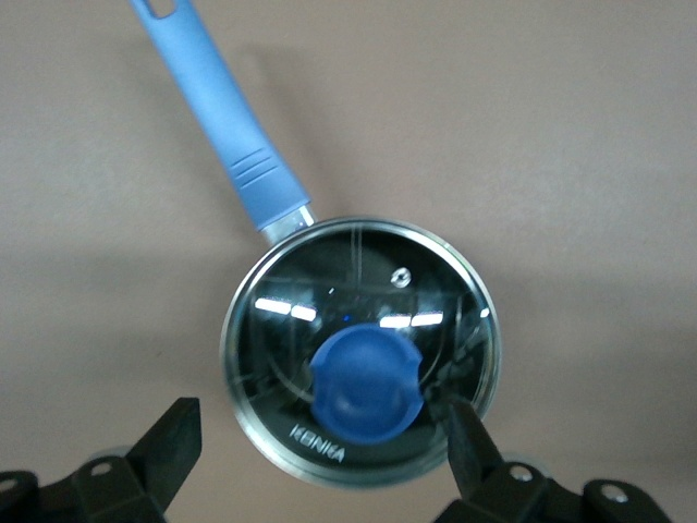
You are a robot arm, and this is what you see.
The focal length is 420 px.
Please report the distance between the lens and the point at (658,70). I need it in mm. Roughly is fine.
Answer: 338 mm.
Does this frame include the blue knob?
Answer: yes
Estimate the real-world distance between the point at (280,119) and the point at (561,156). I need it in mm. Roughly is fine.
Answer: ~228 mm
